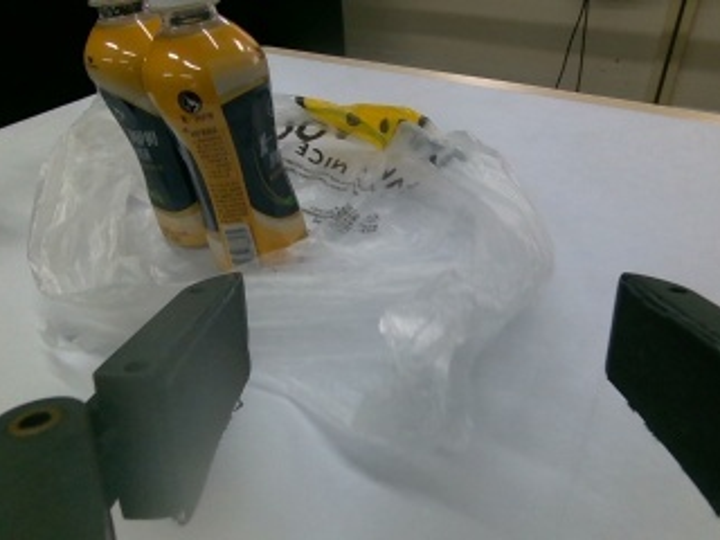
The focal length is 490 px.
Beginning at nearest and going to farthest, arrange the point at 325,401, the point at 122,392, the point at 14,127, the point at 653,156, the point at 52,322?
the point at 122,392
the point at 325,401
the point at 52,322
the point at 653,156
the point at 14,127

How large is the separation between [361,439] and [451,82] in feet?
1.38

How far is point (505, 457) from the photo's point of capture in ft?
0.64

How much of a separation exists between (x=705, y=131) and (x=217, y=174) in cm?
37.8

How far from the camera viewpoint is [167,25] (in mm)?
224

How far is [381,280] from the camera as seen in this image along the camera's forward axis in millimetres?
267

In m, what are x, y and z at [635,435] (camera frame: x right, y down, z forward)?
(0.114, 0.068, 0.195)

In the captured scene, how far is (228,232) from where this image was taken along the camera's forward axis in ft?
0.90

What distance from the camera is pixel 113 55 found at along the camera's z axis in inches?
9.42

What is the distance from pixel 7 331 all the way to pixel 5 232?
0.12 meters

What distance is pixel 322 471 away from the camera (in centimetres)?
20.2

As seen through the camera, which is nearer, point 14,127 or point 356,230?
point 356,230

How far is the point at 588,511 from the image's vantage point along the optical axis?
0.17m

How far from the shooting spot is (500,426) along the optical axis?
0.21 metres

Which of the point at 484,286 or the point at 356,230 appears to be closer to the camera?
the point at 484,286

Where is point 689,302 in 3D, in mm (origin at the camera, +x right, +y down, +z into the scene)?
(55, 5, 78)

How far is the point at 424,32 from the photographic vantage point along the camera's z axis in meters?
1.65

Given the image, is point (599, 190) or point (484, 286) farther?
point (599, 190)

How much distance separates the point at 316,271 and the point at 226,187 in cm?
6.5

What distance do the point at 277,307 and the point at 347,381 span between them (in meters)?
0.06

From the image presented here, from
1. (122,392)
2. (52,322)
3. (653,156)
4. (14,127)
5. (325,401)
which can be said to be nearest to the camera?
(122,392)

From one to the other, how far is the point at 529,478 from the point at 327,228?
186mm

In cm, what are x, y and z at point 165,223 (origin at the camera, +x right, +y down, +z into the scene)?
(-11.6, -2.7, 29.7)
